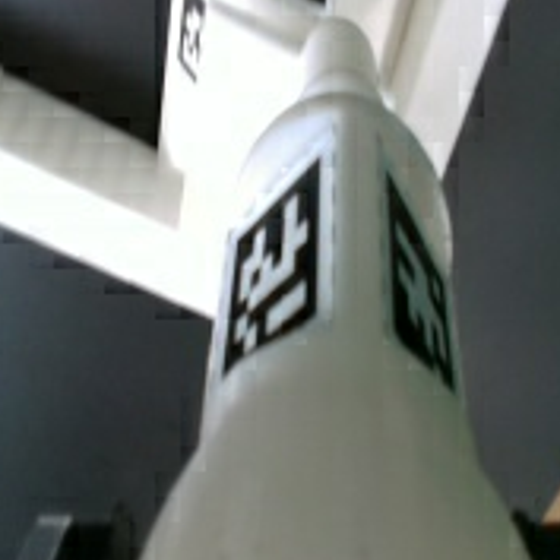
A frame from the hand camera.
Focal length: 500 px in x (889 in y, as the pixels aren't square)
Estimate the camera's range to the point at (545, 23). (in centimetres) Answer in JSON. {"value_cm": 20.1}
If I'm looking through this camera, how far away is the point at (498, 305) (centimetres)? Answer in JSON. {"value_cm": 25.4}
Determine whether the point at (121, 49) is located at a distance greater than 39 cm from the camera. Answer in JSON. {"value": false}
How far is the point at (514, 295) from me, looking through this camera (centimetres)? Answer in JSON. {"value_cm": 25.2}
